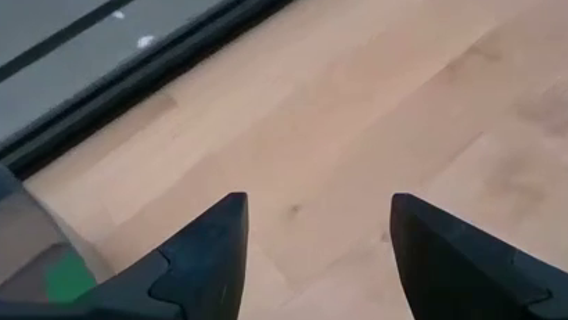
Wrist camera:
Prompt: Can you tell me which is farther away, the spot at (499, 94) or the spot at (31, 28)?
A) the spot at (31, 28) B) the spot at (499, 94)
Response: A

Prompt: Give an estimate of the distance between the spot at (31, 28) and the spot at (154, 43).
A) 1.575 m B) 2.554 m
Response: A

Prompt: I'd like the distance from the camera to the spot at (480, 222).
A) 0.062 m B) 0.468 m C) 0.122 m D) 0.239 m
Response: D

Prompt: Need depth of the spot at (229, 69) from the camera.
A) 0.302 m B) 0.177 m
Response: A

